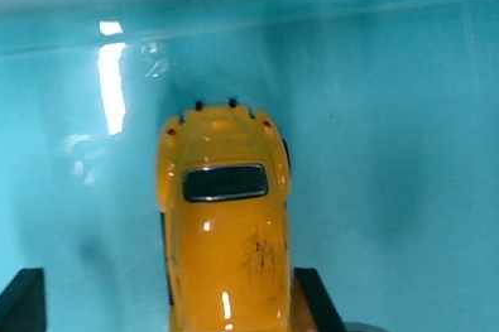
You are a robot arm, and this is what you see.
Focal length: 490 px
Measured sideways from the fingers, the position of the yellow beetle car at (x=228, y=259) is 2 cm to the right.
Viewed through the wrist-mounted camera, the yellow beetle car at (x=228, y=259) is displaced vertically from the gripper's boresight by 2 cm up.
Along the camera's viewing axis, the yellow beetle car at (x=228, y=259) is 14 cm out.
